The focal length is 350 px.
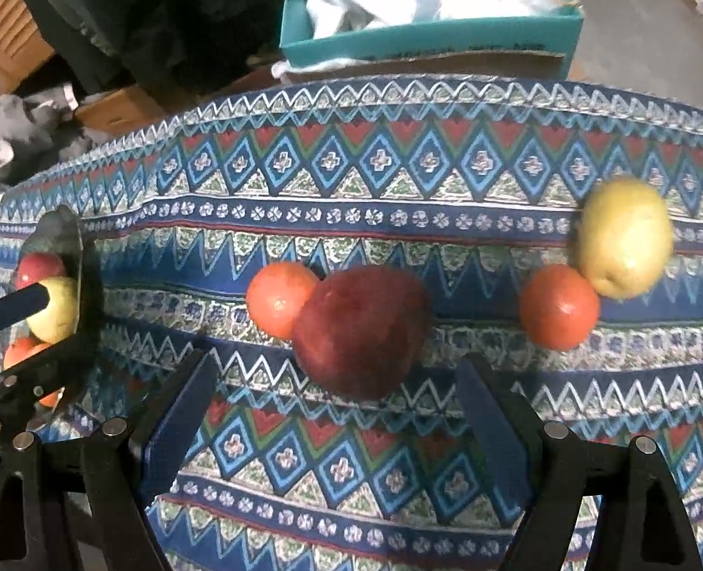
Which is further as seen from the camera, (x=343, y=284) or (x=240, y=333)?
(x=240, y=333)

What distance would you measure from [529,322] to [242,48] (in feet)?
2.565

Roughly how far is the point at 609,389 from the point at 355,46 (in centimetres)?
38.0

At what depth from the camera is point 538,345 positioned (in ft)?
0.627

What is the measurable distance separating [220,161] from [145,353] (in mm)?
160

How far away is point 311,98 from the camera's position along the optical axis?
241 mm

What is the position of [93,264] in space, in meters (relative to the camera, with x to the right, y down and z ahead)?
(-0.233, -0.015, 0.257)

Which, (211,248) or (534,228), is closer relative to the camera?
(534,228)

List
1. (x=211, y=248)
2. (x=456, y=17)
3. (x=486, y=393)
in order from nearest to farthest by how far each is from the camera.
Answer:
(x=486, y=393) → (x=211, y=248) → (x=456, y=17)

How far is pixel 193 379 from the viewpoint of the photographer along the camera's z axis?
0.095m

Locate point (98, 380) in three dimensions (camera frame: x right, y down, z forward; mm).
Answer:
(-229, 92, 253)

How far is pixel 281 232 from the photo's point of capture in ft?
0.787

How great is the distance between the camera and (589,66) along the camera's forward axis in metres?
0.561

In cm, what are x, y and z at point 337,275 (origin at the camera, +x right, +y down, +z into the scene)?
(-0.7, -0.5, 16.8)

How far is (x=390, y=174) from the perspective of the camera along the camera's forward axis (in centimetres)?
23.1

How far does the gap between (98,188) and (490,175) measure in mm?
397

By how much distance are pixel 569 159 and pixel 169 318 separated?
0.304 metres

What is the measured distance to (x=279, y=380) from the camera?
0.714 feet

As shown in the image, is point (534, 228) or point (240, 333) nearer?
point (534, 228)

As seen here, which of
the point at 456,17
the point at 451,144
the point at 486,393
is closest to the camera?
the point at 486,393

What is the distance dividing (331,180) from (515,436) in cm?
20.7

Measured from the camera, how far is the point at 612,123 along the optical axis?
0.601 ft

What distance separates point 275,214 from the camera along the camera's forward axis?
0.243m
